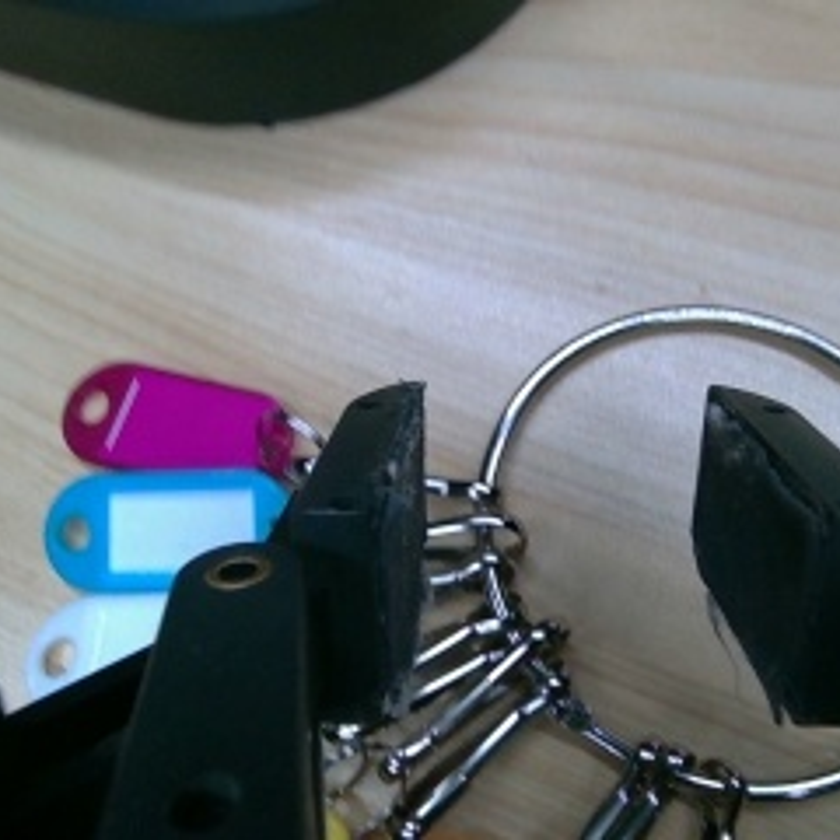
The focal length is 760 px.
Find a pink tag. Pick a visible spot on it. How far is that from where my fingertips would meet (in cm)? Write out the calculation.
Where the fingertips would meet: at (558, 478), depth ≈ 11.2 cm
Pink tag: at (152, 418), depth ≈ 14.3 cm
Ahead = object depth − fingertip depth = 14.3 − 11.2 = 3.1 cm
Right of the fingertips ≈ -7.4 cm
Down from the fingertips ≈ -0.9 cm
Total distance = √(ahead² + right² + down²) = √(3.1² + (-7.4)² + (-0.9)²) = 8.1 cm
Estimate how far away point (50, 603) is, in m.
0.138
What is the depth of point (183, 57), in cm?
14.8
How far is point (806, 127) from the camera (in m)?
0.161
